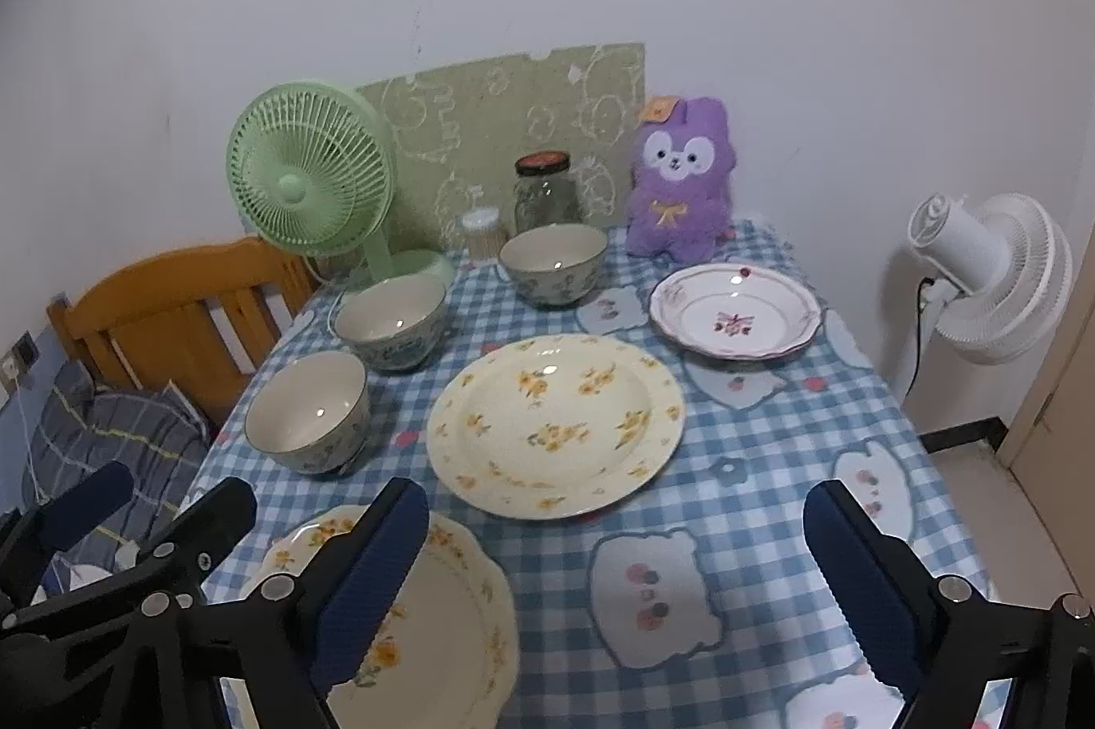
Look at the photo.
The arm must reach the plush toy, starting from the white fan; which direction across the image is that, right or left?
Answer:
left
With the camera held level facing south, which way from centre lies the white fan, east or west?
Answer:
west
